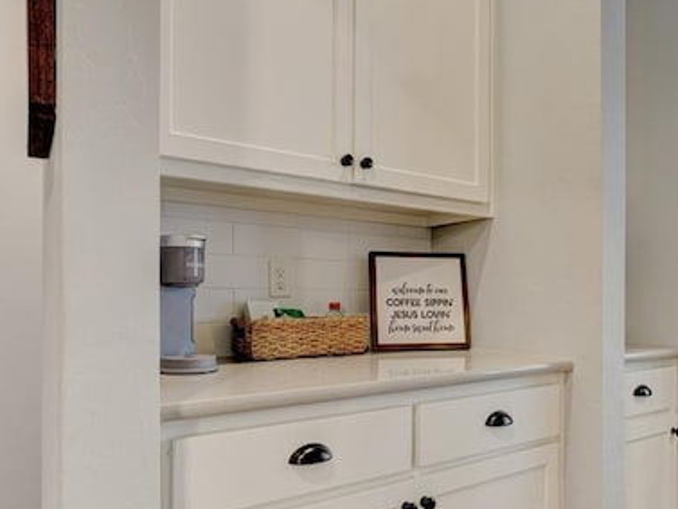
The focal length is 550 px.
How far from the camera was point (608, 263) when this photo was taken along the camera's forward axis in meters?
1.41

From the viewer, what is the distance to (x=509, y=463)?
4.39 feet

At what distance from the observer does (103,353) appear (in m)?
0.86

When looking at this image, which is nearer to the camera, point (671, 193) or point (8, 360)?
point (671, 193)

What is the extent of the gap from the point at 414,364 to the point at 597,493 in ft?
1.99

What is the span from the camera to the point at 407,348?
175cm

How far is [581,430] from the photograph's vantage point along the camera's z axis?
1.41 metres

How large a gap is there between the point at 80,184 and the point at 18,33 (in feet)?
6.46

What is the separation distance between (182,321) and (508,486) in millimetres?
922

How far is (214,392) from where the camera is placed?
3.39 feet

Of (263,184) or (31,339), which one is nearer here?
(263,184)

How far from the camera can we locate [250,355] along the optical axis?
153 centimetres

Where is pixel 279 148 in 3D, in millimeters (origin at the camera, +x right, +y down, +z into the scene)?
(-143, -264, 1449)

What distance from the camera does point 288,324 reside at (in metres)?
1.56

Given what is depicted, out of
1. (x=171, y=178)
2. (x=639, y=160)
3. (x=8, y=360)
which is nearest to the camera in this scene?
(x=171, y=178)

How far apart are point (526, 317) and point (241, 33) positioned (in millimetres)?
1096

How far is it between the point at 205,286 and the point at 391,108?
0.74 meters

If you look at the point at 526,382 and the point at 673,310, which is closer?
the point at 526,382

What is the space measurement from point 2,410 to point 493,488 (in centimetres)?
201

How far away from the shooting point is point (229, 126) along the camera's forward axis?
1388 mm

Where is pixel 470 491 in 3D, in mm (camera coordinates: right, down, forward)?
(323, 583, 1269)

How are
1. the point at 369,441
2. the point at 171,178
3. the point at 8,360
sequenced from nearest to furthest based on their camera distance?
the point at 369,441 < the point at 171,178 < the point at 8,360

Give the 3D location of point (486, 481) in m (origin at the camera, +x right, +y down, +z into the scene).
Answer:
(0.37, 0.57, 1.29)
